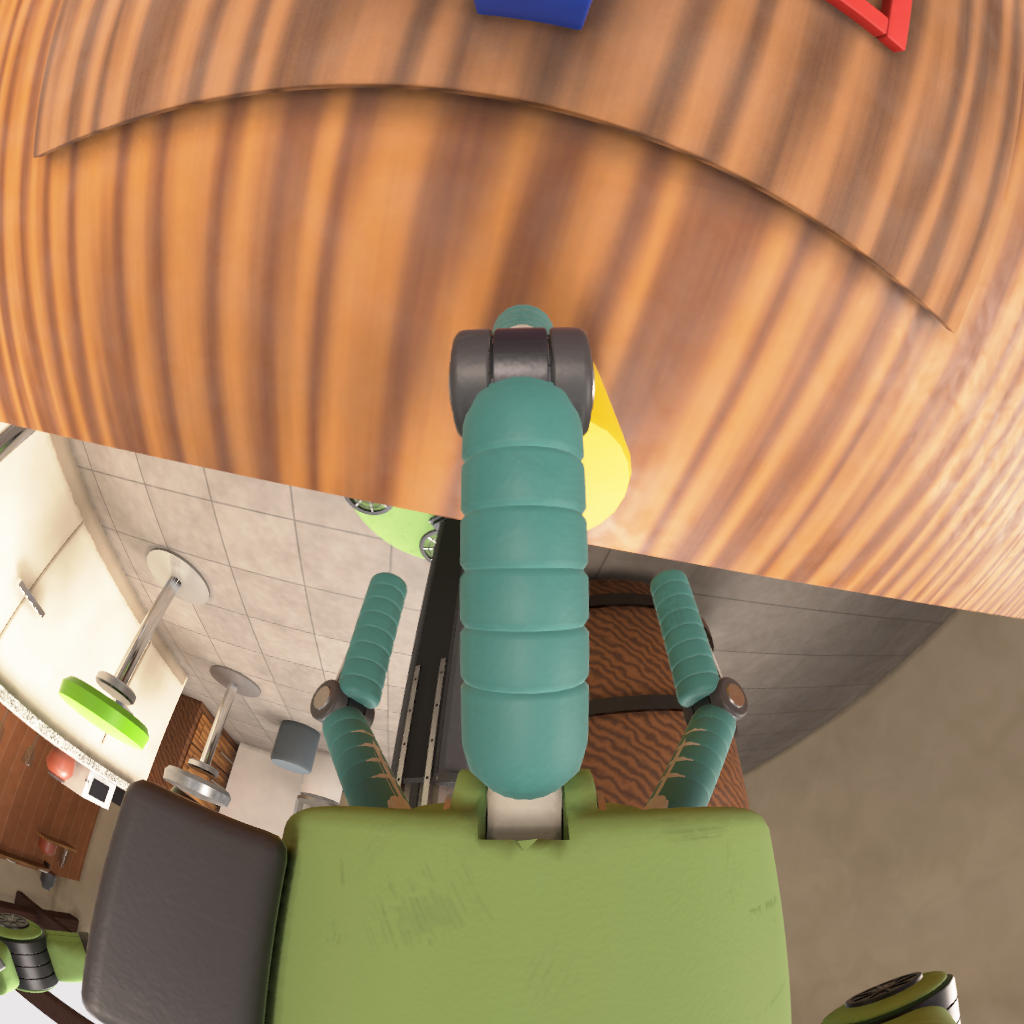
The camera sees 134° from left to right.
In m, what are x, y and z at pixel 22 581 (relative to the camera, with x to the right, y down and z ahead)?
(-1.932, 0.274, 0.916)

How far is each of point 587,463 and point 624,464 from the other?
1.5 centimetres

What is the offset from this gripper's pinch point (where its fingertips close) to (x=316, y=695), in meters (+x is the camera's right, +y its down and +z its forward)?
(-0.063, 0.053, -0.019)

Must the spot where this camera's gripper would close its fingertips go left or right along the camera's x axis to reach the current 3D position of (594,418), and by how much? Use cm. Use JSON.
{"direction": "right", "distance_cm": 2.7}

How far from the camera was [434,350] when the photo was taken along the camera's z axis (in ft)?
0.80

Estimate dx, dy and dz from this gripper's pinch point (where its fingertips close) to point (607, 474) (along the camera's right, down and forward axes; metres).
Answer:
(0.034, -0.018, 0.043)

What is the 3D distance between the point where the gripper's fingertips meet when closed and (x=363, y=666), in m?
0.07

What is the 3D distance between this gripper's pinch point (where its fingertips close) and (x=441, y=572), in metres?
0.77

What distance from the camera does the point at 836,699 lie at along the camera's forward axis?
238.7cm

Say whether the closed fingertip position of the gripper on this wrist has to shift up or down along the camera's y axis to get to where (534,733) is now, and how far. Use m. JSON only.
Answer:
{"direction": "down", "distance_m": 0.019}

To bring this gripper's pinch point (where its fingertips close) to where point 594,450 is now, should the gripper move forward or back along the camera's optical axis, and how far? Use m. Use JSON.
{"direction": "forward", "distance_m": 0.036}

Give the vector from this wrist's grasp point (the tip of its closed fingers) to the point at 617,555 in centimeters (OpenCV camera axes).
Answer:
(35.3, 14.5, 131.6)

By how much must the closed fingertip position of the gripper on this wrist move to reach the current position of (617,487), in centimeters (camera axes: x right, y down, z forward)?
(4.0, -1.3, 4.7)

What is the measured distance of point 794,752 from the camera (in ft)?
9.51

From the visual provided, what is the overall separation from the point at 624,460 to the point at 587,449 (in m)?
0.02

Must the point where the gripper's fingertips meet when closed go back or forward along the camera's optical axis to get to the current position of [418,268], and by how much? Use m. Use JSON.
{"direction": "forward", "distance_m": 0.079}

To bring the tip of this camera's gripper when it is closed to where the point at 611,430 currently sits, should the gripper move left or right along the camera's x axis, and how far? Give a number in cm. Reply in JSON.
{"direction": "right", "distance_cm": 3.4}

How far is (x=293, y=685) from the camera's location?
2.23 meters

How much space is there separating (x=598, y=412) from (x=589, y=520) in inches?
1.95

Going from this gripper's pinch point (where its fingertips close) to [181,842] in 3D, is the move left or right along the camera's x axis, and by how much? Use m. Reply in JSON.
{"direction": "left", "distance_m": 0.042}
